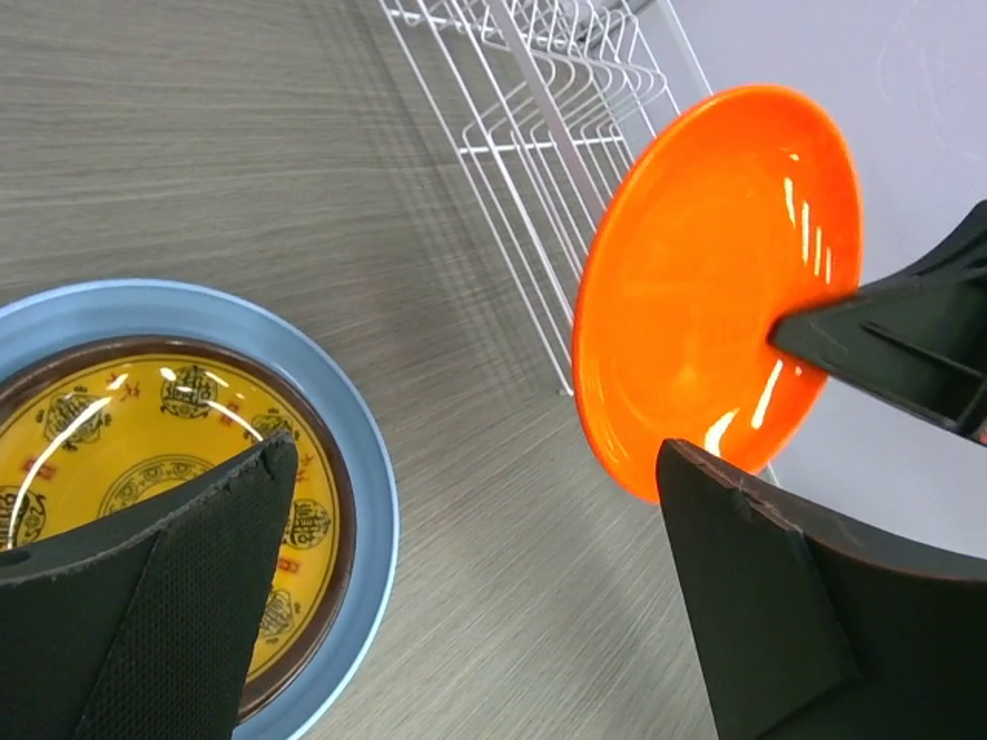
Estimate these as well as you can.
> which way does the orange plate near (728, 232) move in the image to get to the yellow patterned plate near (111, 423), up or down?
down
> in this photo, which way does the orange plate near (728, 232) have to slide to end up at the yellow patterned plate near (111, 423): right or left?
left
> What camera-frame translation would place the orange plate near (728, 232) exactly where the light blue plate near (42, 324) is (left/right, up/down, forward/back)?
left: 258 millimetres; down: 35 millimetres; back: 4 millimetres
